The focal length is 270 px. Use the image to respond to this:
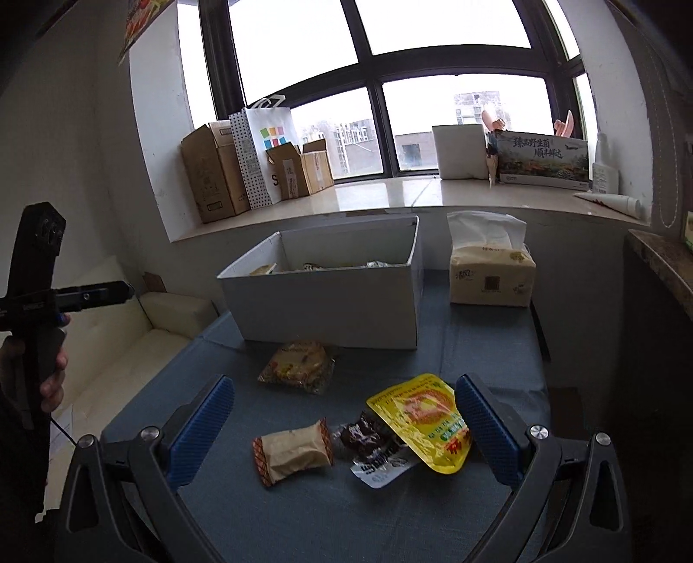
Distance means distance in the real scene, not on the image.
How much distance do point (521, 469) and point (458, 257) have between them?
1.166ft

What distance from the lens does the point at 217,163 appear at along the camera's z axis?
2.677ft

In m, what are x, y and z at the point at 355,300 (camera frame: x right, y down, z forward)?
(0.016, 0.000, 0.322)

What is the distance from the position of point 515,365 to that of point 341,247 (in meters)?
0.370

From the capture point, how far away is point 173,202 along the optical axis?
87.2 cm

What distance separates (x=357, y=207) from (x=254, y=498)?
1.769 feet

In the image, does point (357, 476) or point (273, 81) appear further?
point (273, 81)

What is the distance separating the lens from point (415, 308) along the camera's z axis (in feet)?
1.010

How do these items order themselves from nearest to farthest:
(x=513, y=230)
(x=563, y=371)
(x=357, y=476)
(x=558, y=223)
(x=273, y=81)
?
(x=357, y=476) → (x=513, y=230) → (x=558, y=223) → (x=563, y=371) → (x=273, y=81)

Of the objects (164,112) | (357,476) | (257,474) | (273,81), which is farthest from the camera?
(273,81)

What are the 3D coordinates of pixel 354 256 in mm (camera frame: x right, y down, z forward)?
(25, -85, 511)

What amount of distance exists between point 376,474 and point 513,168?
78.1 cm

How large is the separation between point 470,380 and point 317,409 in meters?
0.225

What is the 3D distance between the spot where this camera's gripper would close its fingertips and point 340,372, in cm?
20.9

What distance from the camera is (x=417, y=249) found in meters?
0.361

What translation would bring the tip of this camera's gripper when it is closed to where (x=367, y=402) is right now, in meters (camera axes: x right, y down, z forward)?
(0.026, 0.068, 0.129)

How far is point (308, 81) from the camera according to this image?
85.1 cm

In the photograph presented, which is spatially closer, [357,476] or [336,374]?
[357,476]

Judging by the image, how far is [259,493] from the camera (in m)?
0.200

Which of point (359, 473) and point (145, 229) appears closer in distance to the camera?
point (359, 473)

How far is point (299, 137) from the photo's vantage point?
104.6 centimetres

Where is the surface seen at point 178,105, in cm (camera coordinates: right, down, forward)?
(-71.3, -85.0, 75.8)

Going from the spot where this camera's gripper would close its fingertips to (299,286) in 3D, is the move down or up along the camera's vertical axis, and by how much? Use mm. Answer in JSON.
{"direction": "up", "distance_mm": 54}

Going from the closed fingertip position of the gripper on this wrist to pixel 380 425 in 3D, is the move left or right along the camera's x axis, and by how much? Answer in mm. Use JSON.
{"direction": "right", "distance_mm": 37}

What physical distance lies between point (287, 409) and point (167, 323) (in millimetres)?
1081

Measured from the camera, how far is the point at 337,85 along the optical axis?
2.713ft

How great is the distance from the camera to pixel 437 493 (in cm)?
17.2
